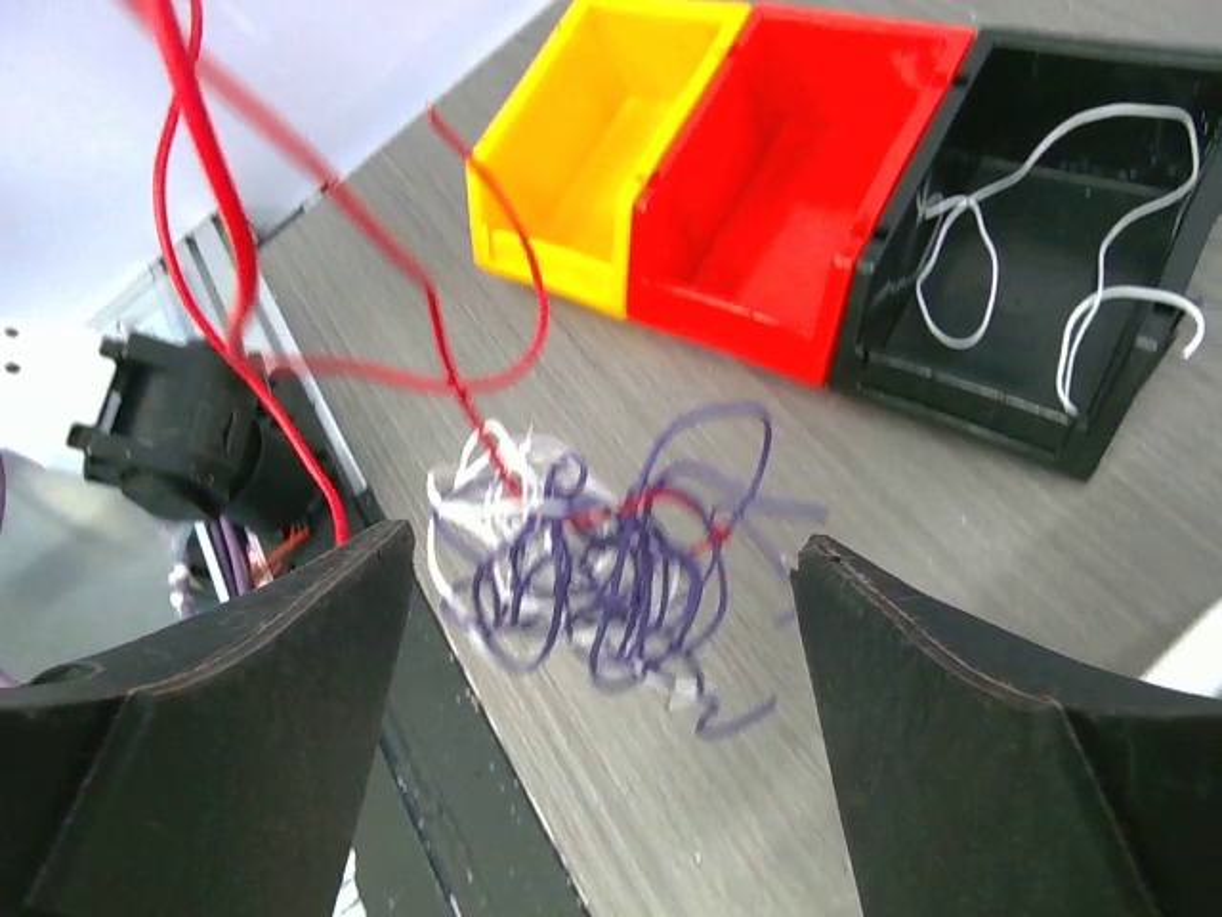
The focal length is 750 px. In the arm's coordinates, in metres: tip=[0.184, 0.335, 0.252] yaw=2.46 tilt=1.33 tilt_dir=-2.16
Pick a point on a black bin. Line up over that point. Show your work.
Black bin: pixel (1024, 81)
Going straight down, the gripper lands at: (782, 699)
Gap right in the picture ≈ 0.150 m
Gap up in the picture ≈ 0.264 m
Picture right, in the arm's axes = (cos(yaw), sin(yaw)) = (cos(2.46), sin(2.46)) = (-0.777, 0.630)
Picture up, in the arm's axes = (-sin(yaw), cos(yaw)) = (-0.630, -0.777)
Move = gap right · picture right + gap up · picture up = 0.150 · (-0.777, 0.630) + 0.264 · (-0.630, -0.777) = (-0.283, -0.111) m
New position = tip + move = (0.184, 0.335) + (-0.283, -0.111) = (-0.099, 0.224) m
Length of the move = √((-0.283)² + (-0.111)²) = 0.304 m
Lined up to begin with (within 0.02 m)? 0.304 ≥ 0.02, so no
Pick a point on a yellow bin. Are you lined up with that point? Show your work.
Yellow bin: pixel (575, 144)
Going straight down, the gripper lands at: (782, 699)
Gap right in the picture ≈ -0.094 m
Gap up in the picture ≈ 0.342 m
Picture right, in the arm's axes = (cos(yaw), sin(yaw)) = (cos(2.46), sin(2.46)) = (-0.777, 0.630)
Picture up, in the arm's axes = (-sin(yaw), cos(yaw)) = (-0.630, -0.777)
Move = gap right · picture right + gap up · picture up = -0.094 · (-0.777, 0.630) + 0.342 · (-0.630, -0.777) = (-0.142, -0.325) m
New position = tip + move = (0.184, 0.335) + (-0.142, -0.325) = (0.042, 0.010) m
Length of the move = √((-0.142)² + (-0.325)²) = 0.355 m
Lined up (within 0.02 m)? 0.355 ≥ 0.02, so no
